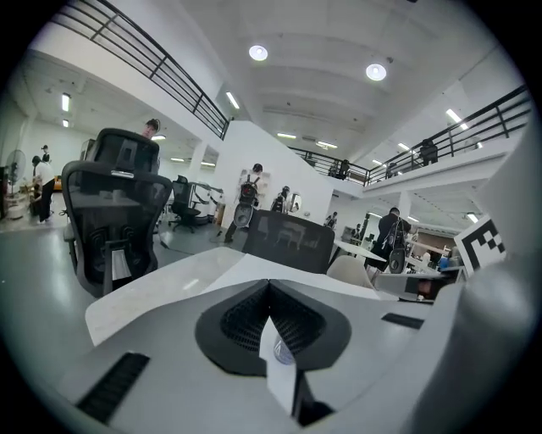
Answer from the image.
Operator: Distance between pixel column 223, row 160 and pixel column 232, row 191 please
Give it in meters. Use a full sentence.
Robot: The estimated distance from pixel column 232, row 191 to pixel column 223, row 160 is 1.06 m.
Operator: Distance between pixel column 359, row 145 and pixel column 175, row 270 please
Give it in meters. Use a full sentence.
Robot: The estimated distance from pixel column 175, row 270 to pixel column 359, row 145 is 6.56 m.
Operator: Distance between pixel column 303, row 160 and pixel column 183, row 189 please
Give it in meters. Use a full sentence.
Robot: The estimated distance from pixel column 183, row 189 to pixel column 303, row 160 is 3.07 m.
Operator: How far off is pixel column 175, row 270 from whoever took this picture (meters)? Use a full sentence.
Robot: Looking through the camera, pixel column 175, row 270 is about 0.34 m away.
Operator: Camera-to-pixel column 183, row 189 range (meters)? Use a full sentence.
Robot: In camera coordinates, pixel column 183, row 189 has a depth of 2.40 m.
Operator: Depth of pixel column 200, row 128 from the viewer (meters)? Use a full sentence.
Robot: The distance between the lens and pixel column 200, row 128 is 2.73 m.
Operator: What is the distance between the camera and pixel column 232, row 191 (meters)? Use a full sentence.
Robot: The camera's distance to pixel column 232, row 191 comes out to 3.58 m.
